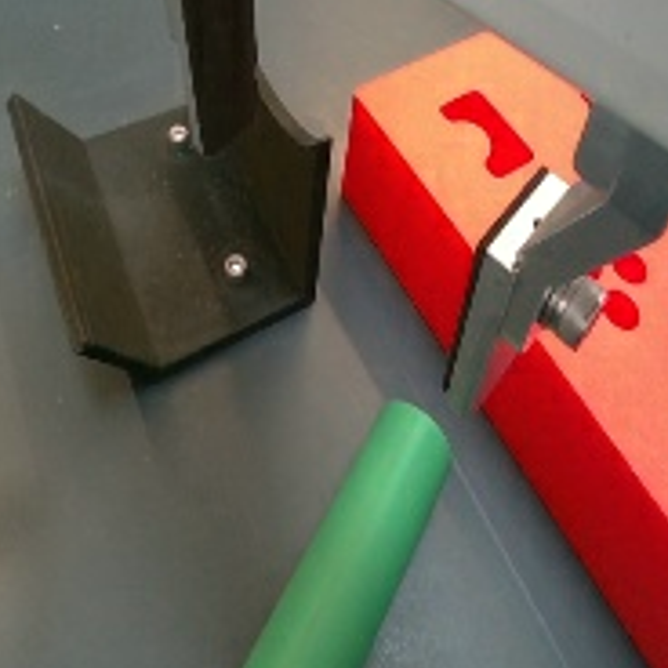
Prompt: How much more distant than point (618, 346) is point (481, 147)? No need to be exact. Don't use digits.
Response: Four centimetres

